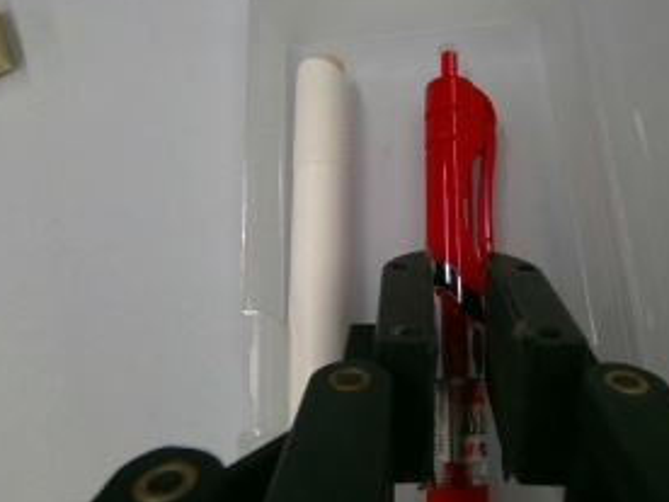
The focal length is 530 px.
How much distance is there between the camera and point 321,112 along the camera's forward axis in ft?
0.384

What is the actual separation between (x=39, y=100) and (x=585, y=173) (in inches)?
5.61

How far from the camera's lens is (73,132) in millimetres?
147

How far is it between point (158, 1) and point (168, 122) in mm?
39

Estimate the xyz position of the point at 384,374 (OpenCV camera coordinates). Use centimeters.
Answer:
(0.7, 1.6, 6.8)

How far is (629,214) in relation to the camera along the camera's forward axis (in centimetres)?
11.0

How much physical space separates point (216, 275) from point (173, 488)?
0.237 feet

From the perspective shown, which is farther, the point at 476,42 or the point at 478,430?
the point at 476,42

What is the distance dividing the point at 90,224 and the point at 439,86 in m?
0.092

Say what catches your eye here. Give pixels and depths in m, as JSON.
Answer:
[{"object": "case", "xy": [381, 192], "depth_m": 0.124}, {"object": "red plastic click pen", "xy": [461, 161], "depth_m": 0.094}, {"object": "white cylindrical stick", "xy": [318, 209], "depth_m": 0.111}]

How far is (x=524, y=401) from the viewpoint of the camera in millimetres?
67

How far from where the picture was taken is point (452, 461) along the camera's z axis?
0.082 meters

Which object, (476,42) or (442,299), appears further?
(476,42)

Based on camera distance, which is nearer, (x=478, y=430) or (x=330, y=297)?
(x=478, y=430)

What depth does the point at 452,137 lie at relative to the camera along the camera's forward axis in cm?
9.5

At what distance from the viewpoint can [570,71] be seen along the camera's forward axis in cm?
12.2

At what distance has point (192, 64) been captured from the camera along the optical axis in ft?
0.477

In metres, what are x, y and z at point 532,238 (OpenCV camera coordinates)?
(0.044, -0.003, 0.113)
